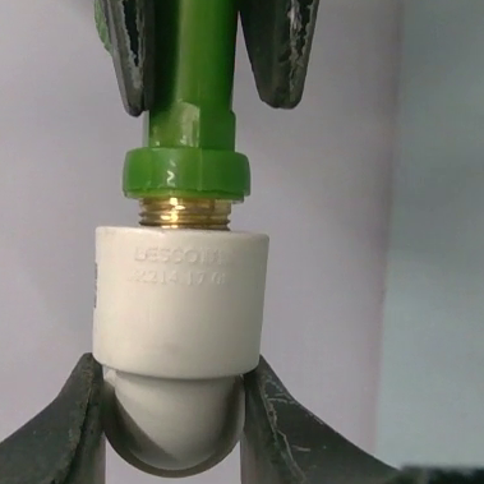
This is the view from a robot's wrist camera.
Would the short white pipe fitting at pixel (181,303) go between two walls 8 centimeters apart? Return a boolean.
true
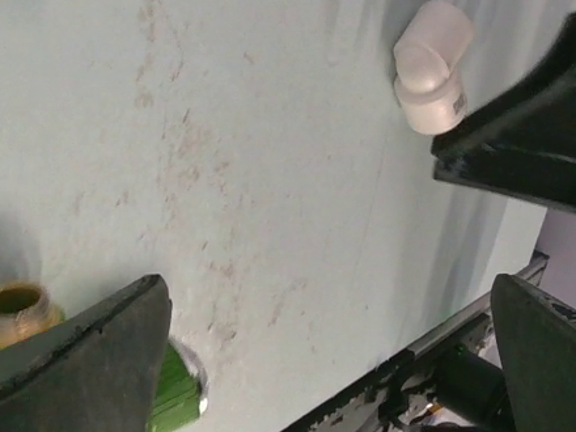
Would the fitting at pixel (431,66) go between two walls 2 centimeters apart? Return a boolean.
false
